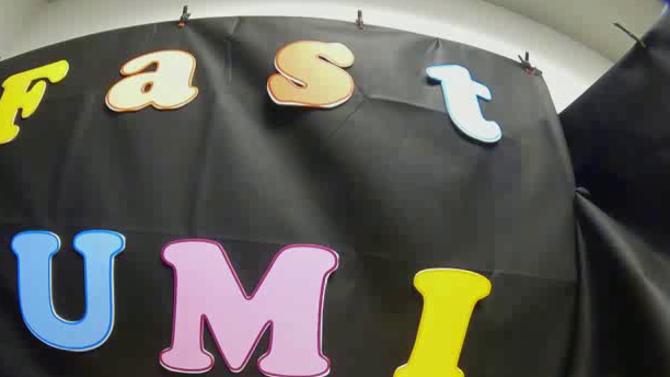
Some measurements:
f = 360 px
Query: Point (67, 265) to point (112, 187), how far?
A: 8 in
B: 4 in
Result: A
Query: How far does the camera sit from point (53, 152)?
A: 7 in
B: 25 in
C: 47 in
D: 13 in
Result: B
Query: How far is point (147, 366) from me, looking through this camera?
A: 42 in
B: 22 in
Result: B
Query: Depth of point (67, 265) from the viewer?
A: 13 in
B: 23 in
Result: B
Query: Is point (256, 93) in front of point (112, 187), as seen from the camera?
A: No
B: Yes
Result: A
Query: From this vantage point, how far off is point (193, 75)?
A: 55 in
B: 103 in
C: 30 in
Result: C
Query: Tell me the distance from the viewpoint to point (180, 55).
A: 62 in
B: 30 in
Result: B
